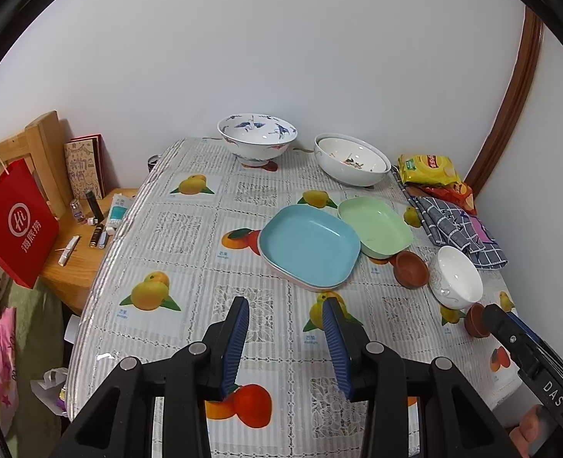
The spot at <216, 108> lies at roughly 55cm from the camera.
The spot at <232, 170> is at a depth of 50cm.
The camera's distance to the spot at <278, 359> comes out to 25cm.
The spot at <108, 96> appears at a camera distance of 47cm.
From the look of it, the spot at <458, 167> is 65cm from the camera.
Along the camera's viewing axis, the spot at <430, 230> is 45cm out.
